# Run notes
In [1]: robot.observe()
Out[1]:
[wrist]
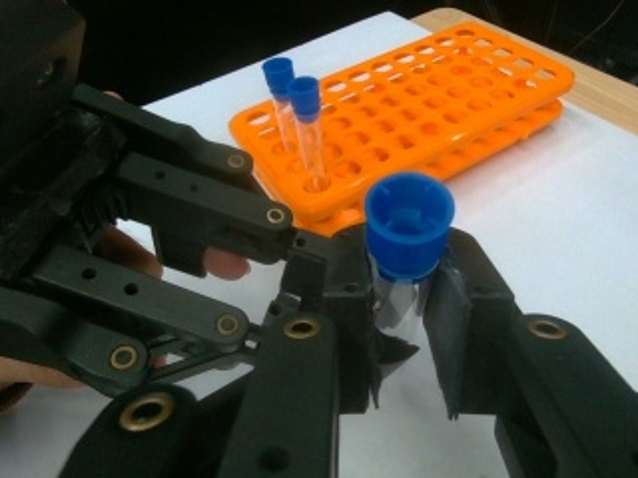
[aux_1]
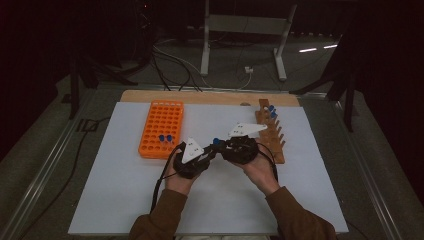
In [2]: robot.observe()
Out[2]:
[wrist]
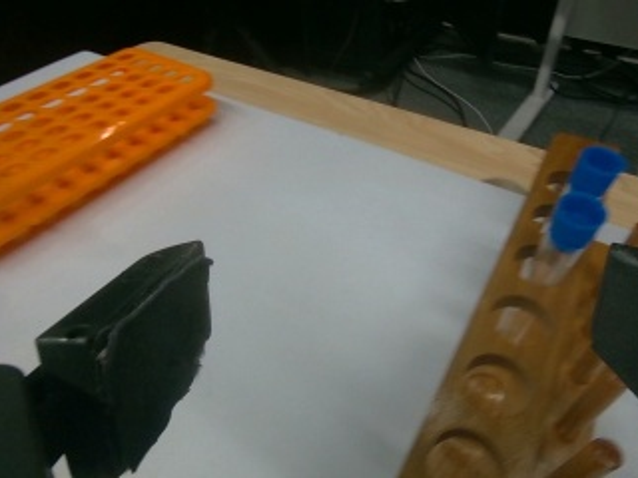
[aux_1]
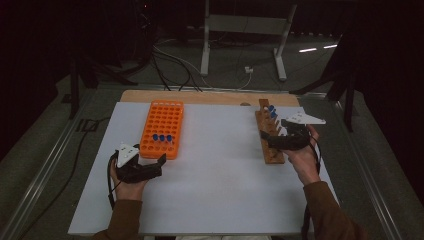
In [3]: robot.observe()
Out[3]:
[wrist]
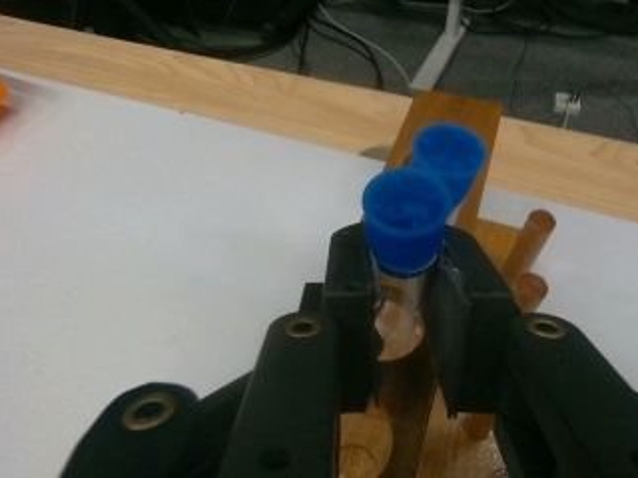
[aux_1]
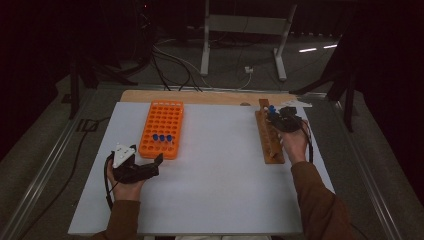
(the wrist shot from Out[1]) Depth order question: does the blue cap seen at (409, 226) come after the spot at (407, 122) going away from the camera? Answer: No.
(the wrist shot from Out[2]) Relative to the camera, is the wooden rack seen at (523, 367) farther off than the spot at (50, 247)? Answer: No.
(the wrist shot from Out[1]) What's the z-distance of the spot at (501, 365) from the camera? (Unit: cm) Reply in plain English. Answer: It's about 7.3 cm away.
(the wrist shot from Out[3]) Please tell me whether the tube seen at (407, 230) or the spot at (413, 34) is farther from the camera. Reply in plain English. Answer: The spot at (413, 34).
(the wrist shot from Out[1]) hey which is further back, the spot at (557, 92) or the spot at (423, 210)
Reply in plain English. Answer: The spot at (557, 92) sits farther back.
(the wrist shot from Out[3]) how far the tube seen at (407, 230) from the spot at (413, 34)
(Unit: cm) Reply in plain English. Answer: It's about 170.2 cm.
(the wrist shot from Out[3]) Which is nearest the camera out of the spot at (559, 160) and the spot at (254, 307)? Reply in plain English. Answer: Pretty sure it's the spot at (254, 307).
